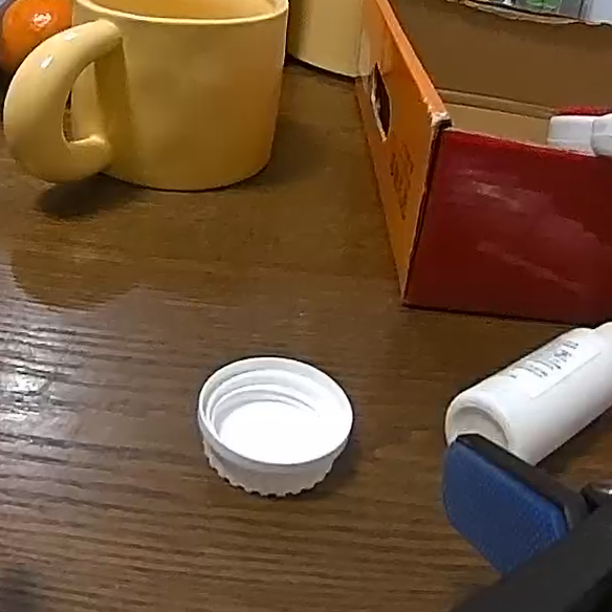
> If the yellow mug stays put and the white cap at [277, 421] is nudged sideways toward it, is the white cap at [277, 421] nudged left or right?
Left
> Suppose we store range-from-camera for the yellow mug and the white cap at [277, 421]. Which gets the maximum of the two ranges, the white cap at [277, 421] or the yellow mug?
The yellow mug
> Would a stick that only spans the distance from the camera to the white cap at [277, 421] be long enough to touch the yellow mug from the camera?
No
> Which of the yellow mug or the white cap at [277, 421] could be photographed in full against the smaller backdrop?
The white cap
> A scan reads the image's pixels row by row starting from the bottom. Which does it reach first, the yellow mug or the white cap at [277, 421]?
The white cap
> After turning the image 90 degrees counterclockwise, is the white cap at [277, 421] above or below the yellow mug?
Above
